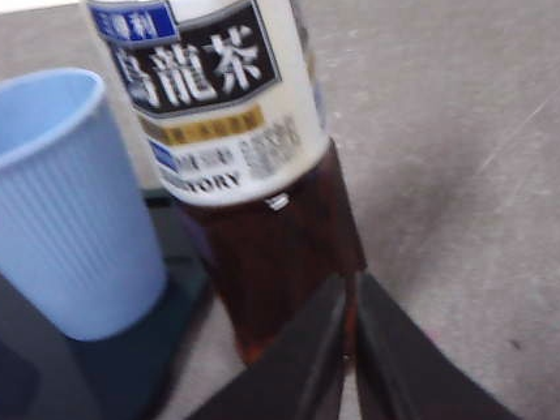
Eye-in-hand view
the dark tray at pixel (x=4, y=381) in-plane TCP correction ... 0.15 meters left, 0.12 meters down
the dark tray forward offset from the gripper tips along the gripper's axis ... 0.10 meters
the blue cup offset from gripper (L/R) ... 0.12 meters left
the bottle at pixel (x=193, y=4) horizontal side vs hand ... left
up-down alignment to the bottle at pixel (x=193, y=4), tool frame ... 0.05 meters up
